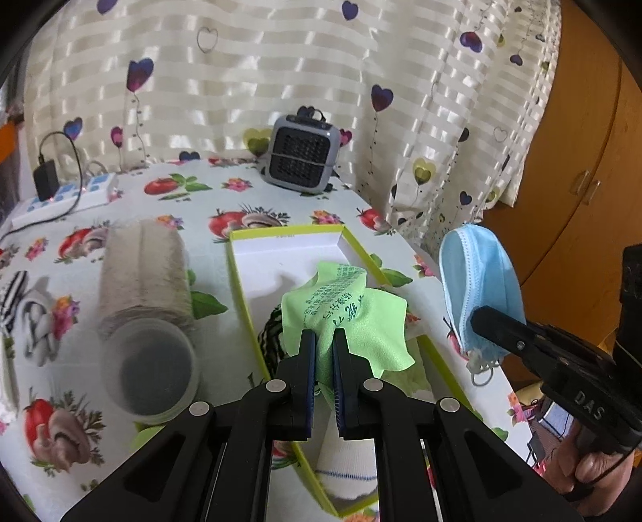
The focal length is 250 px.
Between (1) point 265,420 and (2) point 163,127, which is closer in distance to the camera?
(1) point 265,420

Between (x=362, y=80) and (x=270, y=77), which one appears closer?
(x=270, y=77)

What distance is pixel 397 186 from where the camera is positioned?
532mm

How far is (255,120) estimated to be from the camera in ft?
1.394

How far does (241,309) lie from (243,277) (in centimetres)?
3.9

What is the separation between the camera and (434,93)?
0.373m

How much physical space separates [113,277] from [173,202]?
22.5cm

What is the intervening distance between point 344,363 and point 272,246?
21.5cm

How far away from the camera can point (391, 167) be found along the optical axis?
0.510 metres

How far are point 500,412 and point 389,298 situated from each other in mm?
239

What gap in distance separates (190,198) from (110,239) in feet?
0.639

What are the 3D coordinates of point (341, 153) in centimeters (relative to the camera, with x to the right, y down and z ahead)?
(5.2, -29.8, 56.5)

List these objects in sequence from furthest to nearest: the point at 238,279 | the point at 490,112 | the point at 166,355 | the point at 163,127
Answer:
the point at 490,112, the point at 163,127, the point at 238,279, the point at 166,355

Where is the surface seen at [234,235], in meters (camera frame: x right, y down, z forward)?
(-0.093, -0.041, 0.255)

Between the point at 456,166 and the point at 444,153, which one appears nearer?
the point at 444,153

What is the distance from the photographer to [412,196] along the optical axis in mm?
631

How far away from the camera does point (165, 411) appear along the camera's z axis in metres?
0.101

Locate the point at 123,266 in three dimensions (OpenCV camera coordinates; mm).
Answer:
(-153, -5, 148)

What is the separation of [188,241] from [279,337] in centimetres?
18.7

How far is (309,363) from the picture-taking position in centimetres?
9.1

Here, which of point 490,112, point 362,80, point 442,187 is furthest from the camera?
point 442,187

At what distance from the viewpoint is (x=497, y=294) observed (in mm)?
123

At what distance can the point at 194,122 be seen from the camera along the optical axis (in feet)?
1.208
